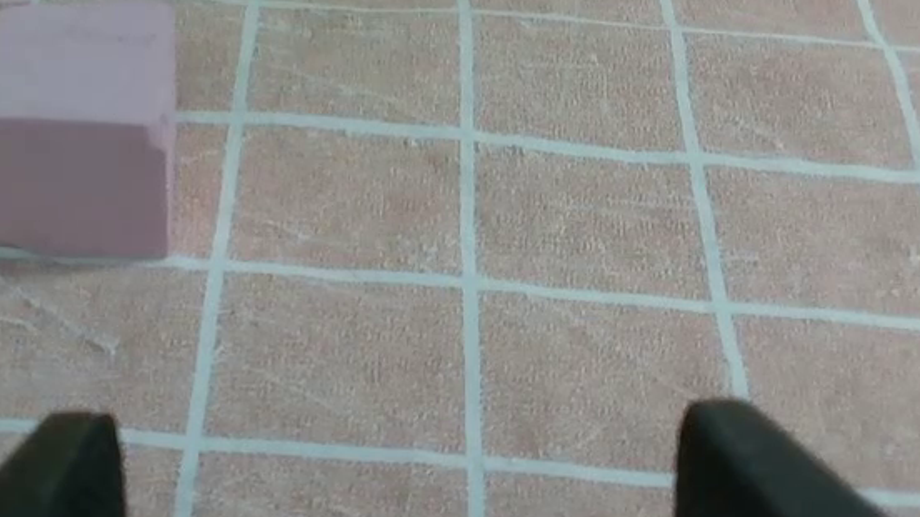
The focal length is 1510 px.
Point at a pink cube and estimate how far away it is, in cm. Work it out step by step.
Location: (79, 64)
Edge pixels: (76, 4), (76, 255)
Size in pixels = 255 - 4 = 251 px
Real size ≈ 4.8 cm
Depth = focal length * real size / size in pixels = 1510 * 4.8 / 251 = 28.9 cm
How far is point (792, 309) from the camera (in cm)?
28.6
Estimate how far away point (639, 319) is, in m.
0.283
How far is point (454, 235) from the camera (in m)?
0.295
